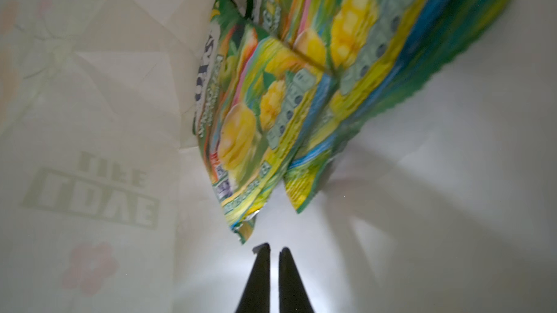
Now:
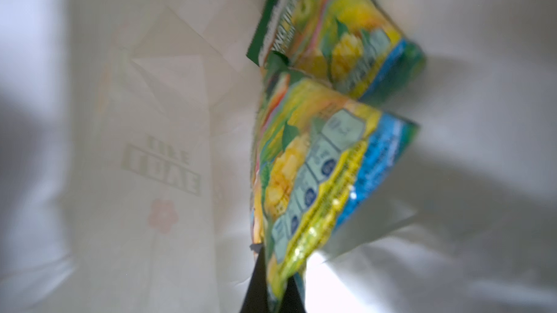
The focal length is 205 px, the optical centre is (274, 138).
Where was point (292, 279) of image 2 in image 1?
on the gripper
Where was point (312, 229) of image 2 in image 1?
moved
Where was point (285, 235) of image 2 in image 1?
moved
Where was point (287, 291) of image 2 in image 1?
on the gripper
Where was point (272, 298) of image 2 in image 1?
on the gripper
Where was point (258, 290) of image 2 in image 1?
on the gripper
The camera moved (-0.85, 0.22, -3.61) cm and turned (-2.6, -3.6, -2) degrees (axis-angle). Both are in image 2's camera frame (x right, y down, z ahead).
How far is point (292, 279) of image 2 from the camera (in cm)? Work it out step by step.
In image 1: it moves with the camera, so can't triangulate
Estimated depth ≈ 6.9 cm
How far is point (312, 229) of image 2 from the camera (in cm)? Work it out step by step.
In image 1: it moved, so can't triangulate
Estimated depth ≈ 6.2 cm
